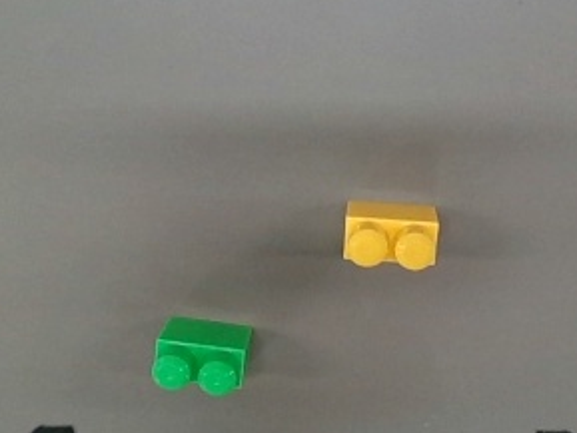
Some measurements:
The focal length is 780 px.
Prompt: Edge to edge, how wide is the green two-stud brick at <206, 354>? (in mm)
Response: 63 mm

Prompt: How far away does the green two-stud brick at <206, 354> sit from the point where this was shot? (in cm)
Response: 53.9 cm

